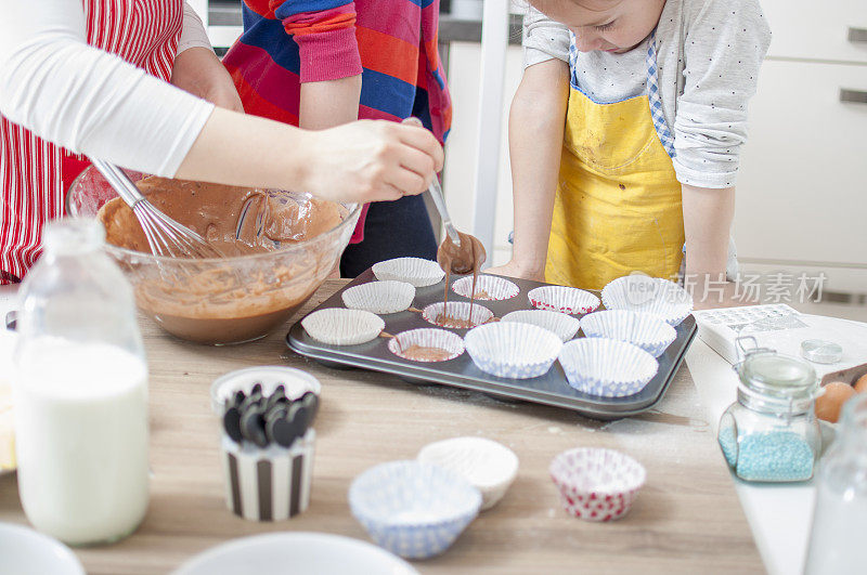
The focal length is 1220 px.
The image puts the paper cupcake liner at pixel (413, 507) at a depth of 80 cm.
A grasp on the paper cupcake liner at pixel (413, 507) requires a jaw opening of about 6 cm.
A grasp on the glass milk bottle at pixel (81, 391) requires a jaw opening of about 8 cm.
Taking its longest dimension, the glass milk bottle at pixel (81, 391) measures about 20 cm.
